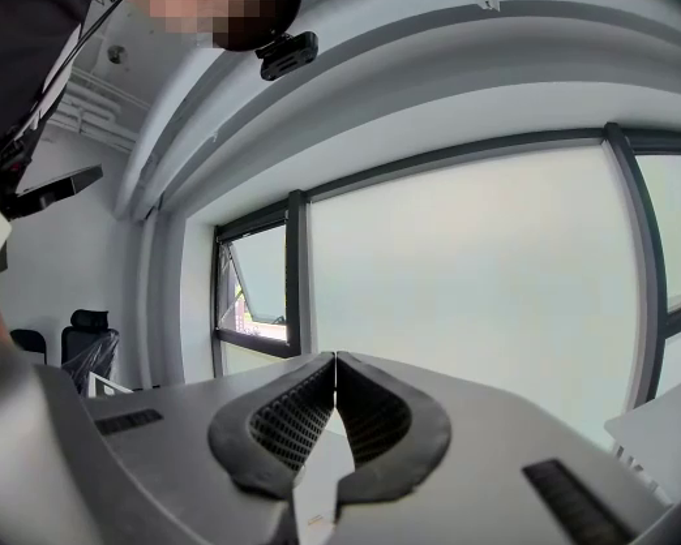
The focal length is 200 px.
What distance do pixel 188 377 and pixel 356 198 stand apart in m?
1.654

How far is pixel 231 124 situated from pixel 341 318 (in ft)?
3.725

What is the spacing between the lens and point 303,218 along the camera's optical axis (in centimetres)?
102.8

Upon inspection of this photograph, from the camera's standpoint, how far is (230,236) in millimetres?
1357

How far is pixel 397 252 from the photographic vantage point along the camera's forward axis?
844mm

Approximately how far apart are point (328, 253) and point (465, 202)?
0.682 m

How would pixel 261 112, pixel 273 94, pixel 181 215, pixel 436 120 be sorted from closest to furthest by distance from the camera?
pixel 436 120 → pixel 273 94 → pixel 261 112 → pixel 181 215

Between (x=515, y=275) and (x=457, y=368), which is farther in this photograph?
(x=457, y=368)

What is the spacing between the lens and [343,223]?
97.6cm

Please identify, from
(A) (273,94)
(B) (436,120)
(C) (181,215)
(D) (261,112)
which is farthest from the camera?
(C) (181,215)

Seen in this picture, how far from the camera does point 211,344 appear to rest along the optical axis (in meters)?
1.342

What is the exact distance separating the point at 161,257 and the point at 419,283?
7.326 feet

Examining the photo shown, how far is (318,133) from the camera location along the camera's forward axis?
0.641 meters

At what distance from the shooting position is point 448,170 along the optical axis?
2.432 feet

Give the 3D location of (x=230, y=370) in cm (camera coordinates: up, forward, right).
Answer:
(-79.8, 137.8, -85.6)

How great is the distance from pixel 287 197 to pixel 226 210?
0.477 m

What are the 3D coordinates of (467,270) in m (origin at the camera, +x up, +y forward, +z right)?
(-0.002, 0.708, 0.501)

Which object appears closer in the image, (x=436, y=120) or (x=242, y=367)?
(x=436, y=120)

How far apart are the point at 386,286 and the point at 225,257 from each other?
4.320 ft

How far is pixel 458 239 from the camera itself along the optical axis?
725 millimetres

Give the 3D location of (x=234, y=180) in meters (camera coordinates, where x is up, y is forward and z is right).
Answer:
(0.487, 0.911, -0.577)

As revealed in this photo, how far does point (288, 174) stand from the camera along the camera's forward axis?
83.9 cm

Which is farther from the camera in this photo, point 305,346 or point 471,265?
point 305,346
